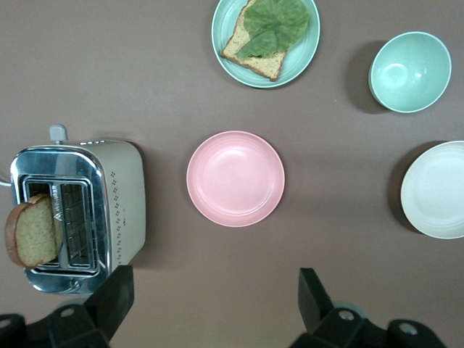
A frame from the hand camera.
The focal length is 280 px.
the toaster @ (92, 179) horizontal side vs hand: left
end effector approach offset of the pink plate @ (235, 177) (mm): 431
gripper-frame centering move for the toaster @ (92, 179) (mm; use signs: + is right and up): [-205, 36]
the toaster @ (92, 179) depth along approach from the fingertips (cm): 26.3
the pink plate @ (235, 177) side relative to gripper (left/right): right
